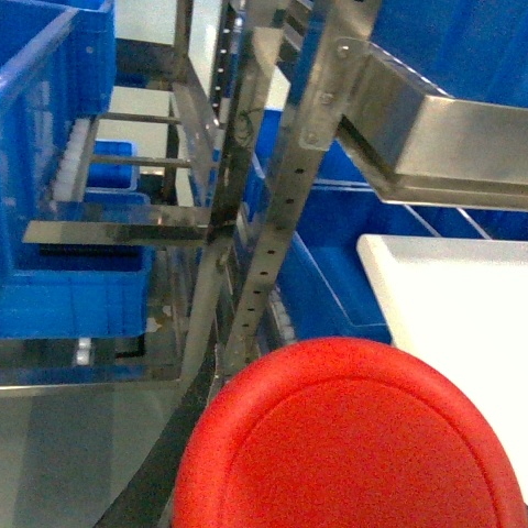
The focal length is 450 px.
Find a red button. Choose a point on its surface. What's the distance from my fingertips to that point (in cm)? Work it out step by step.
Where the fingertips would meet: pixel (284, 376), depth: about 10.0 cm
Red button: pixel (354, 439), depth: about 6.9 cm
Forward = object depth - fingertip depth = 6.9 - 10.0 = -3.1 cm
Right of the fingertips: about 0.8 cm
Down from the fingertips: about 0.3 cm
Distance = sqrt(forward^2 + right^2 + down^2) = sqrt((-3.1)^2 + 0.8^2 + 0.3^2) = 3.2 cm
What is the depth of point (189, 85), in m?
1.038
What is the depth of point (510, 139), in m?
0.394
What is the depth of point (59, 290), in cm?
80.8
